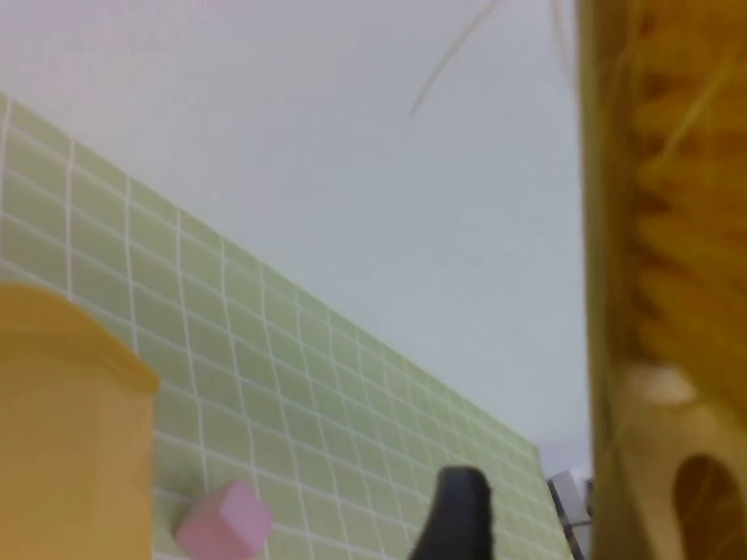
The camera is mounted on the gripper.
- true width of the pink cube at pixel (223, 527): 4.8 centimetres
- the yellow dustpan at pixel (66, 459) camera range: 40.5 centimetres
